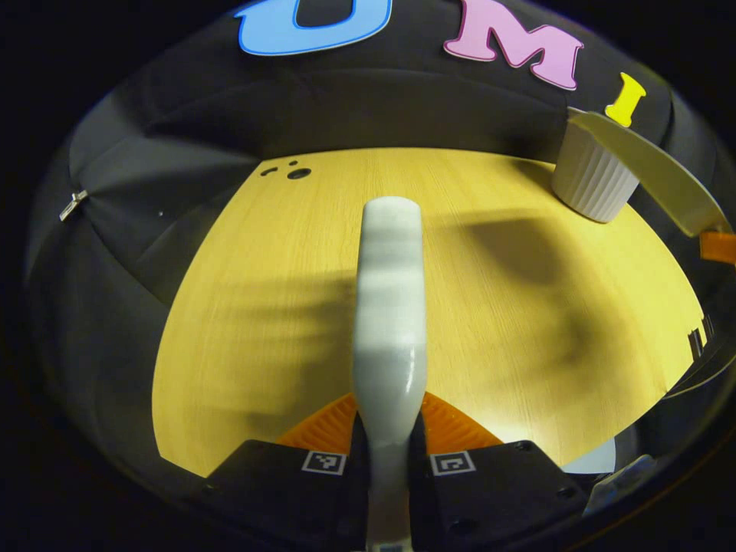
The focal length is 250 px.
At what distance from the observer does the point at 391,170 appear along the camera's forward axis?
0.459m

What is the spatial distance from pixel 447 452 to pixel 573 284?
313 mm

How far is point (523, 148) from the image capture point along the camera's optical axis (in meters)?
0.476

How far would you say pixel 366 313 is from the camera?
0.119m

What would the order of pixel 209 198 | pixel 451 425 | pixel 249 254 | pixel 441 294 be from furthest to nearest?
pixel 209 198 > pixel 249 254 > pixel 441 294 > pixel 451 425

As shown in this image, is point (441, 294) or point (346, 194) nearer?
point (441, 294)

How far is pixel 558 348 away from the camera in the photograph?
0.199 metres

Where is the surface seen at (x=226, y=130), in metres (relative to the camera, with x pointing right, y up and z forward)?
(-0.329, 0.373, 0.392)

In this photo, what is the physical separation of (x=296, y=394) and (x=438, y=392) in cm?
13.1

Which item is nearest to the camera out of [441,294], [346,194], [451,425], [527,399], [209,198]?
[451,425]

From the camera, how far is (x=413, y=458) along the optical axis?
73 millimetres

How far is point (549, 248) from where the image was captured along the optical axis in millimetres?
295

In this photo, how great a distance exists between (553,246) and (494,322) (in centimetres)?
19.5

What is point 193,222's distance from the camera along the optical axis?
503 millimetres

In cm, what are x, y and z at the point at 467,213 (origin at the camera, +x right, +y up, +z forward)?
(15.6, 11.5, 35.7)

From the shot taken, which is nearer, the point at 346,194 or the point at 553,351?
the point at 553,351

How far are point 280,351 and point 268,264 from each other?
0.450ft

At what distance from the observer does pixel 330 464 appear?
0.060m

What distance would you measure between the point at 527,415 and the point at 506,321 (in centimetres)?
12.0

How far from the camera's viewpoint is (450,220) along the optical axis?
13.64 inches

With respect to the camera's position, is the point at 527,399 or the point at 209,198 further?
the point at 209,198

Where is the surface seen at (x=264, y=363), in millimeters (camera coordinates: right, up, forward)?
(-107, -99, 220)

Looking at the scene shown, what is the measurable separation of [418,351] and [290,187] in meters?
0.446
